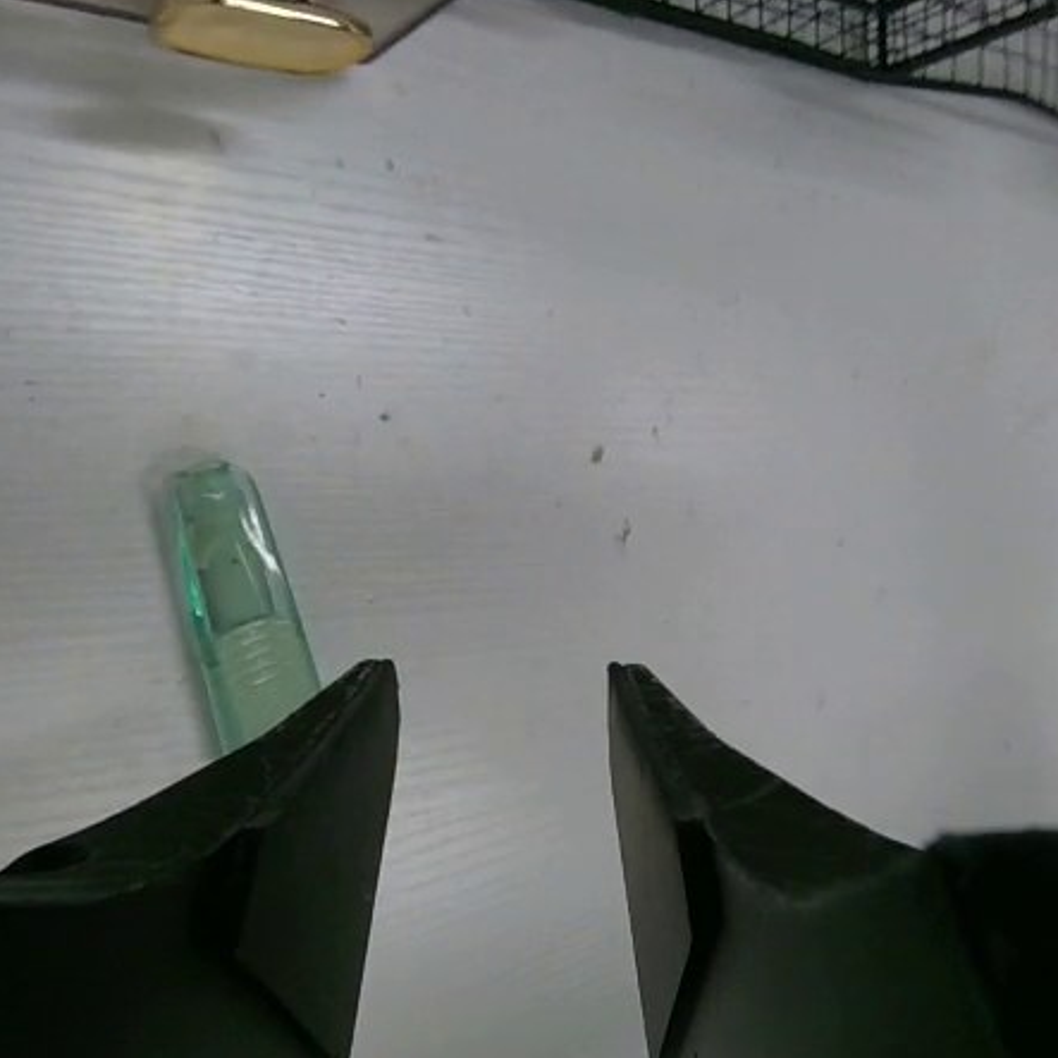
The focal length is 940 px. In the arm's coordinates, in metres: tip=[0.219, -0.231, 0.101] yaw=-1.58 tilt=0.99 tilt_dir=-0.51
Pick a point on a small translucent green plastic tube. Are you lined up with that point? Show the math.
Small translucent green plastic tube: at (247, 636)
Where the gripper would land, going straight down: (294, 633)
Offset right in the image ≈ -0.012 m
Offset up in the image ≈ 0.000 m
Image right, in the arm's axes = (cos(yaw), sin(yaw)) = (cos(-1.58), sin(-1.58)) = (-0.009, -1.000)
Image up, in the arm's axes = (-sin(yaw), cos(yaw)) = (1.000, -0.009)
Move = offset right * image right + offset up * image up = -0.012 * (-0.009, -1.000) + 0.000 * (1.000, -0.009) = (0.000, 0.012) m
Target = tip + move = (0.219, -0.231) + (0.000, 0.012) = (0.219, -0.219) m
Distance to move = sqrt(0.000^2 + 0.012^2) = 0.012 m
Lined up (within 0.02 m)? 0.012 < 0.02, so yes
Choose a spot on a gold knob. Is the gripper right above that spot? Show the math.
Gold knob: at (256, 29)
Where the gripper would land, going straight down: (294, 633)
Offset right in the image ≈ -0.019 m
Offset up in the image ≈ 0.115 m
Image right, in the arm's axes = (cos(yaw), sin(yaw)) = (cos(-1.58), sin(-1.58)) = (-0.009, -1.000)
Image up, in the arm's axes = (-sin(yaw), cos(yaw)) = (1.000, -0.009)
Move = offset right * image right + offset up * image up = -0.019 * (-0.009, -1.000) + 0.115 * (1.000, -0.009) = (0.115, 0.018) m
Target = tip + move = (0.219, -0.231) + (0.115, 0.018) = (0.334, -0.213) m
Distance to move = sqrt(0.115^2 + 0.018^2) = 0.116 m
Lined up (within 0.02 m)? 0.116 >= 0.02, so no
